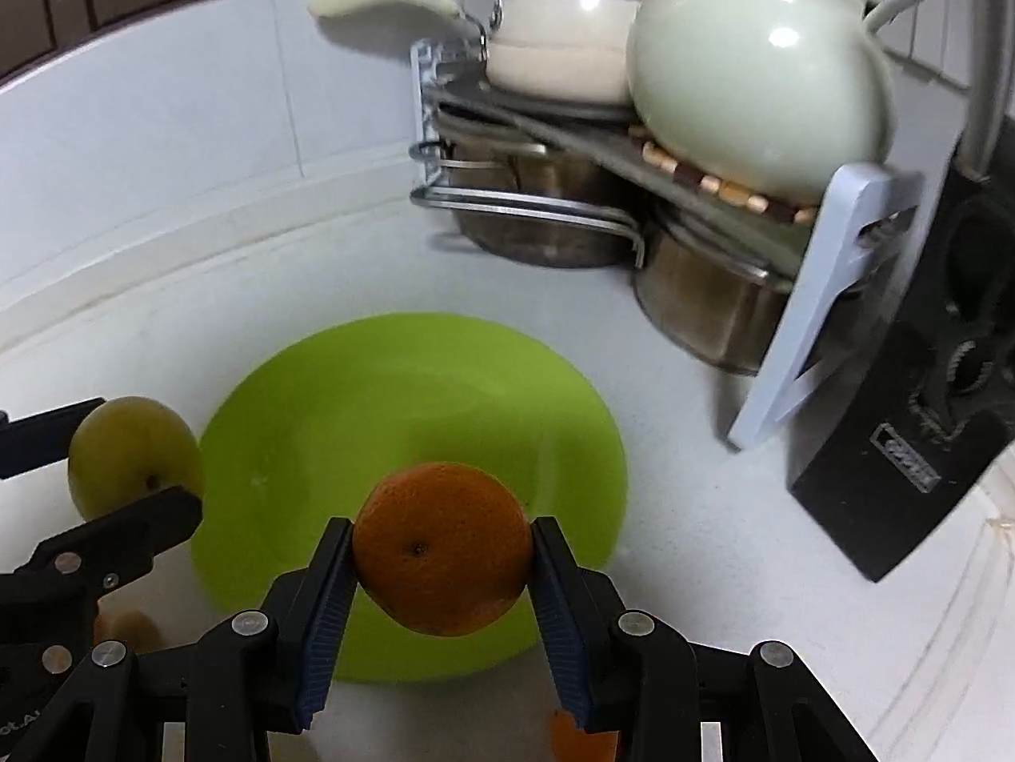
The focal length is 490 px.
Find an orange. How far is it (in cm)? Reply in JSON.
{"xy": [441, 545], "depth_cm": 9.8}
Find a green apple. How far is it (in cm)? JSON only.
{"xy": [134, 447], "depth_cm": 12.2}
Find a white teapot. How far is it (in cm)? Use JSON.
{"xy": [756, 65], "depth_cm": 13.9}
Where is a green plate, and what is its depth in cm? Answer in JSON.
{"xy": [361, 400], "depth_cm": 28.3}
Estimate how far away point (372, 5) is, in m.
0.31
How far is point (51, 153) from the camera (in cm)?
29.9
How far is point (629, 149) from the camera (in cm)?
24.1
